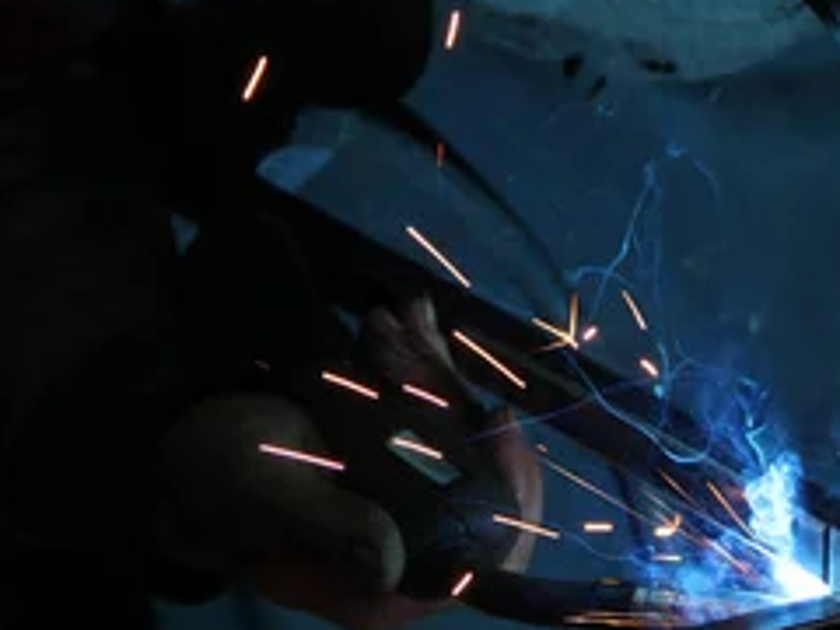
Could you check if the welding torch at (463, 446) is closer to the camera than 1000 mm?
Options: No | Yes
Yes

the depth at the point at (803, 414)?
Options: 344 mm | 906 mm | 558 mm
906 mm

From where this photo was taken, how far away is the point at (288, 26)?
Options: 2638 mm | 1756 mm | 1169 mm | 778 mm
778 mm

